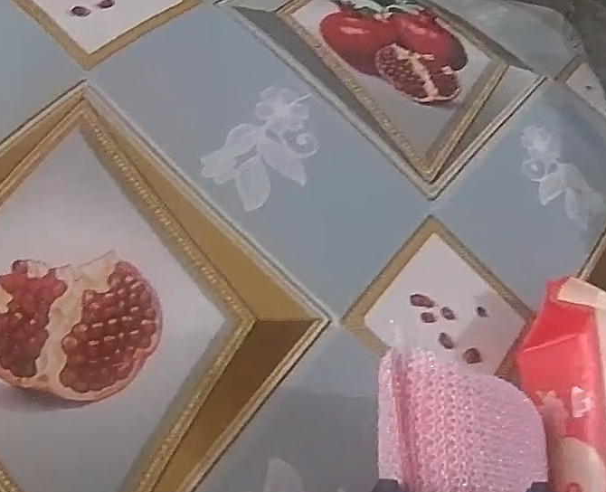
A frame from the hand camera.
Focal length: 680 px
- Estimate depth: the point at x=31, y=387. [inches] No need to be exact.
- Close to 8 inches.
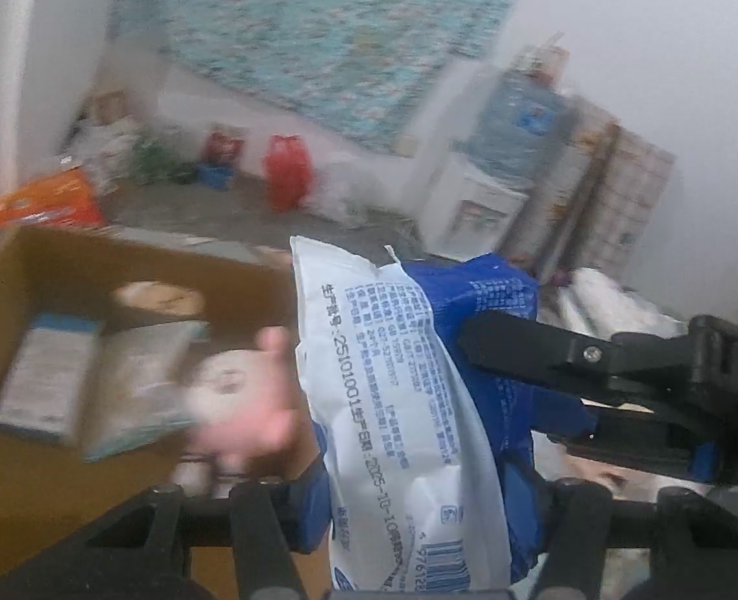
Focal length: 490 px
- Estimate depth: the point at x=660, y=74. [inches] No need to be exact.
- Close to 62 inches.
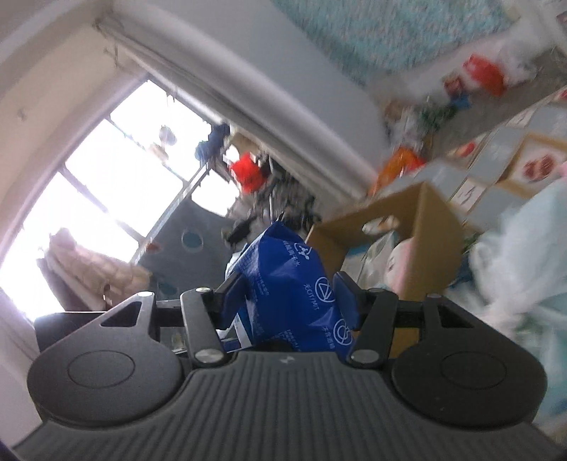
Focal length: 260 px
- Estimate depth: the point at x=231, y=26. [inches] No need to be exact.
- Close to 63 inches.
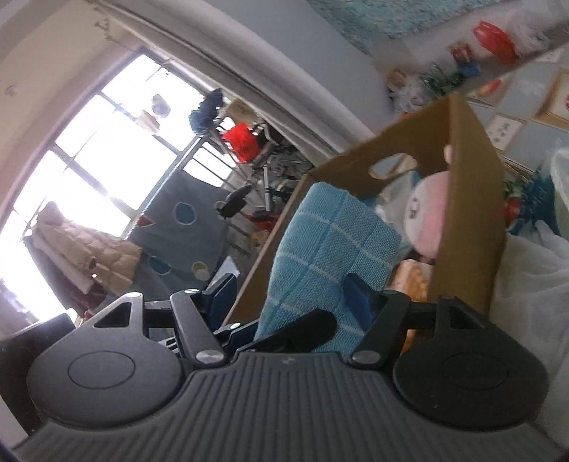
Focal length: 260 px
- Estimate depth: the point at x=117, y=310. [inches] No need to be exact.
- Close to 3 inches.
